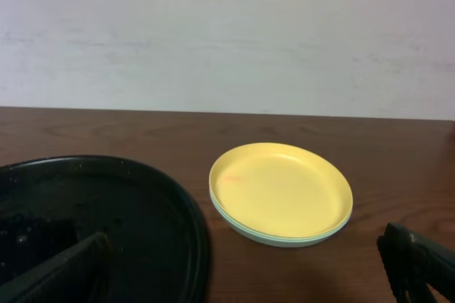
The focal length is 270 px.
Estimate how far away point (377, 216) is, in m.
0.35
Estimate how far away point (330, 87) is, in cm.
60.1
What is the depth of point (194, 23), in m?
0.52
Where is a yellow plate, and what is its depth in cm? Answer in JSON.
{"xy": [281, 190], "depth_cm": 37.6}
